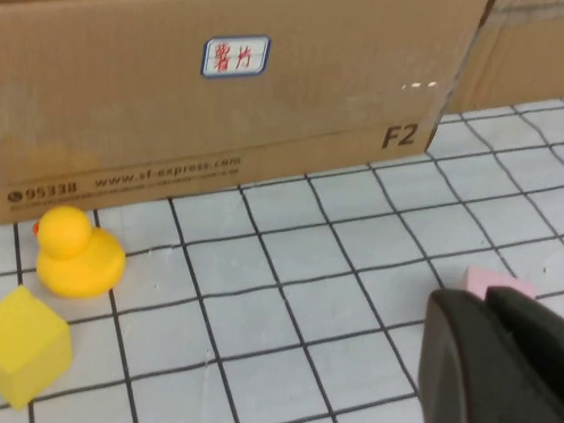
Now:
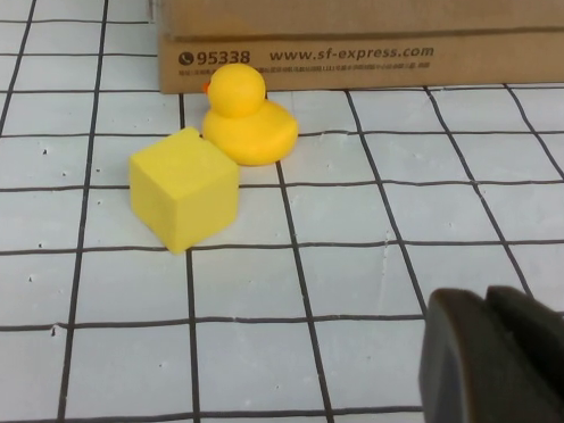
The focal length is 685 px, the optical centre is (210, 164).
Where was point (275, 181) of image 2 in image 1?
[108, 311]
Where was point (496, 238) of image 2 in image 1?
[297, 340]
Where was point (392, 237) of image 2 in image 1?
[212, 355]
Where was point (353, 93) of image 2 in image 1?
[175, 202]
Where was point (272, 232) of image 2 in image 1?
[107, 369]
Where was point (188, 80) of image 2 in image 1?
[19, 213]
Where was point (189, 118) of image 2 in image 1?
[25, 251]
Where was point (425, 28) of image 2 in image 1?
[230, 146]
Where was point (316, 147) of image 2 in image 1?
[144, 266]
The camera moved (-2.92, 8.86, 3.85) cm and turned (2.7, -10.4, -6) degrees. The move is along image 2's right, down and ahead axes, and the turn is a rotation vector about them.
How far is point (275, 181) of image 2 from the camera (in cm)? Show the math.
In image 1: (108, 311)
Lens distortion: small
Without the rotation = (108, 311) rotated by (-2.7, 10.4, 6) degrees = (216, 338)
Parallax in y = 338 − 181 = 157 px
Pixels from centre = 338 − 164 = 174 px
Depth = (focal length × move down − pixels from centre × move ahead) ÷ parallax = (685 × 8.86 − 174 × 3.85) ÷ 157 = (6069.1 − 669.9) ÷ 157 = 5399.2 ÷ 157 = 34.4 cm
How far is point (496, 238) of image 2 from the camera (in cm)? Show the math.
In image 1: (297, 340)
Lens distortion: small
Without the rotation = (297, 340) rotated by (-2.7, 10.4, 6) degrees = (408, 398)
Parallax in y = 398 − 238 = 160 px
Pixels from centre = 398 − 164 = 234 px
Depth = (focal length × move down − pixels from centre × move ahead) ÷ parallax = (685 × 8.86 − 234 × 3.85) ÷ 160 = (6069.1 − 900.9) ÷ 160 = 5168.2 ÷ 160 = 32.3 cm
